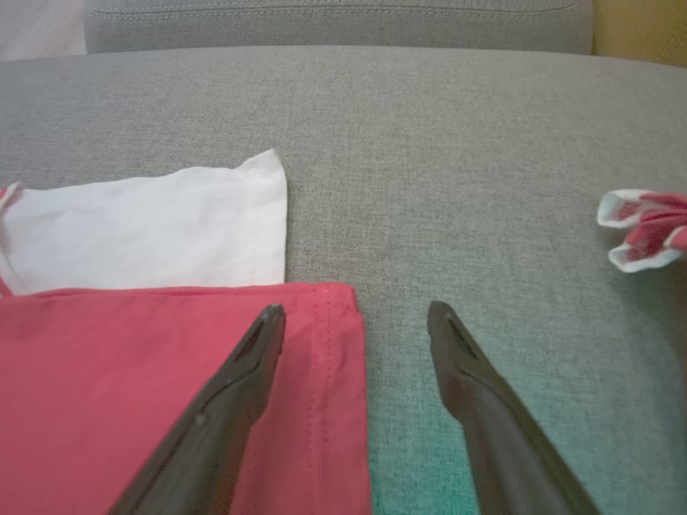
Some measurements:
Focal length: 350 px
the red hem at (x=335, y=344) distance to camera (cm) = 11
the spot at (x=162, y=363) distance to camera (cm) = 11
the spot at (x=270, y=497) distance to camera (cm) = 9
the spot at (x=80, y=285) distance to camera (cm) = 14
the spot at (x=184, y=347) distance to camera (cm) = 11
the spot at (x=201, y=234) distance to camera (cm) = 14
